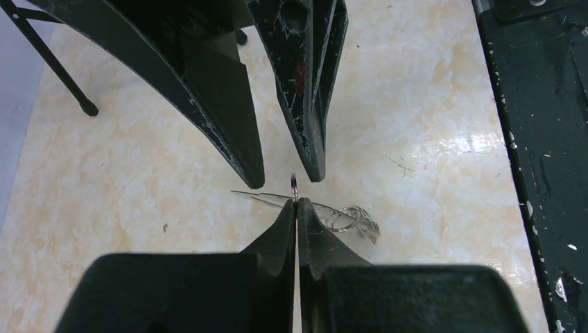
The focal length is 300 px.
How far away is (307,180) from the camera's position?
331 mm

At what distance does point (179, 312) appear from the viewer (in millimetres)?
30

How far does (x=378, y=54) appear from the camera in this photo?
0.34 m

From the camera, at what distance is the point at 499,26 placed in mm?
305

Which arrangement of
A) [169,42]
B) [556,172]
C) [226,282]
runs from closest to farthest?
[226,282] < [169,42] < [556,172]

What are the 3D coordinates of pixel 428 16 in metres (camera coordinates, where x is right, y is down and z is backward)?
(0.147, -0.170, -0.337)

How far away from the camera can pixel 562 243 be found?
243mm

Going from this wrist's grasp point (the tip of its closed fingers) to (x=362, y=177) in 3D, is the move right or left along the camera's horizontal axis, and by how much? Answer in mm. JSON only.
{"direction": "right", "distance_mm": 66}

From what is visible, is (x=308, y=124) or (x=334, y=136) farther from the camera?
(x=334, y=136)

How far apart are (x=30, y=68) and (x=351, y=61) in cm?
61.4

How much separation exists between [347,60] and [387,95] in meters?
0.07

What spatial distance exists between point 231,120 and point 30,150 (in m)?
0.57

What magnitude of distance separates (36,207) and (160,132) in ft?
0.81

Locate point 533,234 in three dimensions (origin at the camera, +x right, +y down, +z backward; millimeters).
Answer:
(200, 58, -252)

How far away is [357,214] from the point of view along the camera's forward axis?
0.998ft

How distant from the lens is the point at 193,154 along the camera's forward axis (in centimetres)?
39.1

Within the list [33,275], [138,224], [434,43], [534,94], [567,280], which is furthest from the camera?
[33,275]

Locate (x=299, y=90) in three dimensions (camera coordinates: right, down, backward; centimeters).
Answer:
(0.0, -2.6, -10.3)

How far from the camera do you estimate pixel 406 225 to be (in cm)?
28.7

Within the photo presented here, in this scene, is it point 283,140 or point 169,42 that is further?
point 283,140

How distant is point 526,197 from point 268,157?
10.09 inches

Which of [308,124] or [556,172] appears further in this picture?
[556,172]

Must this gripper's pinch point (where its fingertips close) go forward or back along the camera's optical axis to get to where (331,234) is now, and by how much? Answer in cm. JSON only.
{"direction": "back", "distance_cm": 4.9}

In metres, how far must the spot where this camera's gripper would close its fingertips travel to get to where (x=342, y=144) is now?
0.19

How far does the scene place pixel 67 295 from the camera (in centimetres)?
39.6

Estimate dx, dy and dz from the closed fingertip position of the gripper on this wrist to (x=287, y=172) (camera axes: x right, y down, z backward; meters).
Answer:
(-0.013, -0.013, -0.192)

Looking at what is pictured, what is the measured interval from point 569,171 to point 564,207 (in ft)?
0.10
